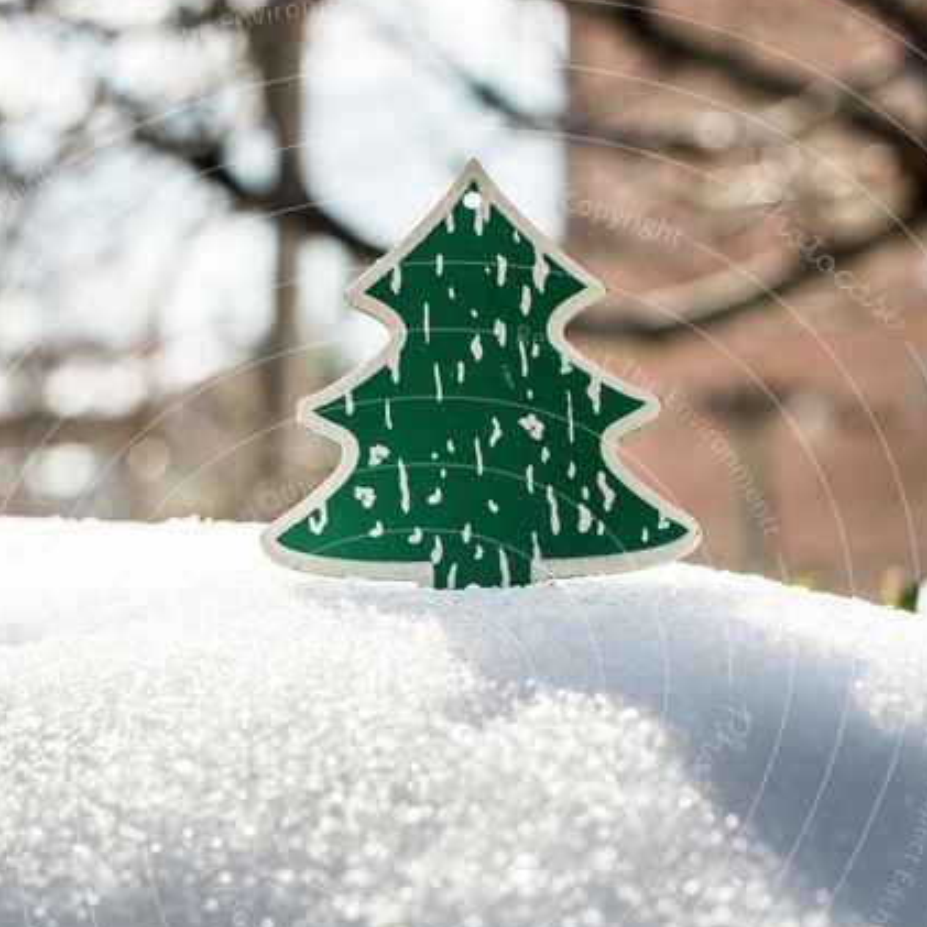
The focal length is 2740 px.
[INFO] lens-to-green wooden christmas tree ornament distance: 21.3 inches
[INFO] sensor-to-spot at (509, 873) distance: 16.4 inches
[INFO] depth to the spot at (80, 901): 16.3 inches
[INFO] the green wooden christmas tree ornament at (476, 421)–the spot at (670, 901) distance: 6.1 inches
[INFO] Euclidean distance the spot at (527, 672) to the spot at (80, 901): 3.4 inches
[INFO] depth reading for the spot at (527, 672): 17.8 inches
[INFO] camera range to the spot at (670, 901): 16.4 inches
